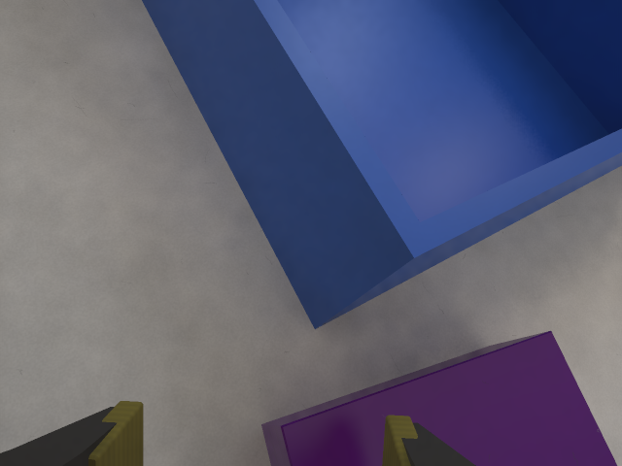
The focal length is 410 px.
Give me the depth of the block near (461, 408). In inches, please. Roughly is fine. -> I'd estimate 5 inches.
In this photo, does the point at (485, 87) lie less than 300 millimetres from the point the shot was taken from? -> Yes.
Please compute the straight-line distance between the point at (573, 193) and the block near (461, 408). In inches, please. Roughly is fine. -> Straight line: 6 inches.
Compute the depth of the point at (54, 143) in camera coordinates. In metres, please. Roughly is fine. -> Looks like 0.16 metres.
